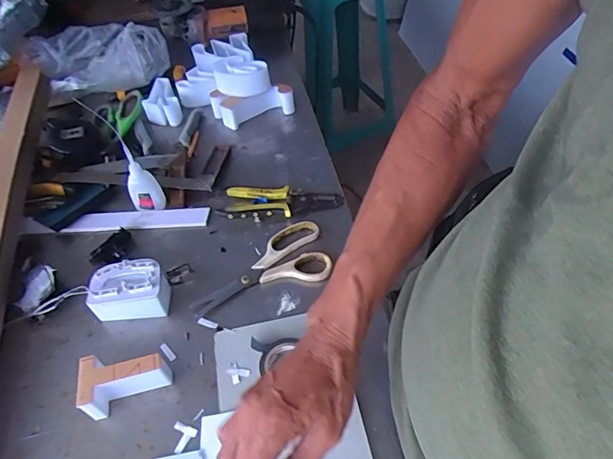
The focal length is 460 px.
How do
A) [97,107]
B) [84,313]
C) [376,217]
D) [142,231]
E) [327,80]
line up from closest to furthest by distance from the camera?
[376,217]
[84,313]
[142,231]
[97,107]
[327,80]

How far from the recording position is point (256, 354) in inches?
19.82

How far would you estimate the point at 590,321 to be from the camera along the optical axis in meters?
0.224

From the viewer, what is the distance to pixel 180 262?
601 mm

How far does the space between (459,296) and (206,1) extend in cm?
95.6

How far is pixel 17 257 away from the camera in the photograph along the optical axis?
0.637 meters

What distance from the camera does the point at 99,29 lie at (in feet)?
2.775

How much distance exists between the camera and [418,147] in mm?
389

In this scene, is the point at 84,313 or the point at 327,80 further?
the point at 327,80

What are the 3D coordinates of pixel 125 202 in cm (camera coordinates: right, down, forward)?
(-26.8, -4.1, 68.2)

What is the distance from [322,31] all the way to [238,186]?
97.5 cm

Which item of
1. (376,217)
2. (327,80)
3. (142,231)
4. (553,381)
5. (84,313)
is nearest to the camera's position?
(553,381)

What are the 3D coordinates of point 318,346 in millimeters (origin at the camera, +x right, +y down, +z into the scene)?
(9, 90, 353)

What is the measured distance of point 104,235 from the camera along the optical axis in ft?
2.094

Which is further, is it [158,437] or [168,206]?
[168,206]

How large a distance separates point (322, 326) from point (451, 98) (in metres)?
0.213

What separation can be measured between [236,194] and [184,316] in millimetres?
197

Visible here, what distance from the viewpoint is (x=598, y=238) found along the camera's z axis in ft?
0.753

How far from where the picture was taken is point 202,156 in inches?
28.83

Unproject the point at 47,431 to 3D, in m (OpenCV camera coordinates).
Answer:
(-0.267, 0.209, 0.477)

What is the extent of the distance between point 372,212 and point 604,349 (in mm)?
203

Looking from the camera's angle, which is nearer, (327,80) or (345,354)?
(345,354)

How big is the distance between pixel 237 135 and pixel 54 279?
0.362 meters
